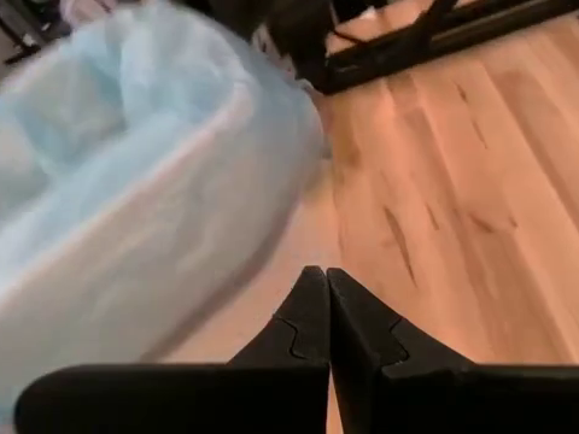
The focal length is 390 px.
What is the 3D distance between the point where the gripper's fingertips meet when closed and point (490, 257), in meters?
0.318

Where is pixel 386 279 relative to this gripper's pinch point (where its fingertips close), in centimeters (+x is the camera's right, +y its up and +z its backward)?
(8.8, -4.3, -28.8)

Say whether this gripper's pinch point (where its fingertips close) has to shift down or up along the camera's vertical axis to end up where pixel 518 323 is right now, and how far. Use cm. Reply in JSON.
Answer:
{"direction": "down", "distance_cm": 7.1}

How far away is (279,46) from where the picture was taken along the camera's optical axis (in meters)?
0.508

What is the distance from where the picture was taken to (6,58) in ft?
11.977

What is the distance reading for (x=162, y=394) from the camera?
1.35 inches

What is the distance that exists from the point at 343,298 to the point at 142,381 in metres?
0.056

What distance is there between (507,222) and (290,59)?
34.4cm

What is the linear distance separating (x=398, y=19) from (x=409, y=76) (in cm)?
14.3

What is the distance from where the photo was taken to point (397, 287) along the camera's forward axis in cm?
38.8

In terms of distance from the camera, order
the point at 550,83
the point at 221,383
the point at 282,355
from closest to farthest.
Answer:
the point at 221,383 → the point at 282,355 → the point at 550,83

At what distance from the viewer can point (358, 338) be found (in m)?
0.069

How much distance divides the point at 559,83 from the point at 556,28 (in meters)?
0.110

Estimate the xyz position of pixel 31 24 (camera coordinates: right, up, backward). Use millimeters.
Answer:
(-1467, 1096, -2234)

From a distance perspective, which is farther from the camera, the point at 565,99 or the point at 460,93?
the point at 460,93

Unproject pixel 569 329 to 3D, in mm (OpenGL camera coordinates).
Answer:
(229, -92, -312)

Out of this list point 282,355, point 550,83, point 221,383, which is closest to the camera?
point 221,383

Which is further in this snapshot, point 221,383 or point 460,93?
point 460,93

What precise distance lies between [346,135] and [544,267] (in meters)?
0.291

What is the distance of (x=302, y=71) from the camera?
55.7 centimetres

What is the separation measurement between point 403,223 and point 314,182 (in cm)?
13.6

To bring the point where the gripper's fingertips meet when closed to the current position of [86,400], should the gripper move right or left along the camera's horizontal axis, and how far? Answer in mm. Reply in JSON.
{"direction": "left", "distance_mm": 30}

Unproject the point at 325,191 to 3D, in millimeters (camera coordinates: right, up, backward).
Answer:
(45, 33, -496)

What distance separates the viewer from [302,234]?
47.1cm

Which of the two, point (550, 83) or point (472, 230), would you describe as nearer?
point (472, 230)

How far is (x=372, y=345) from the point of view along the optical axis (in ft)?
0.212

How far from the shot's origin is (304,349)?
0.203 feet
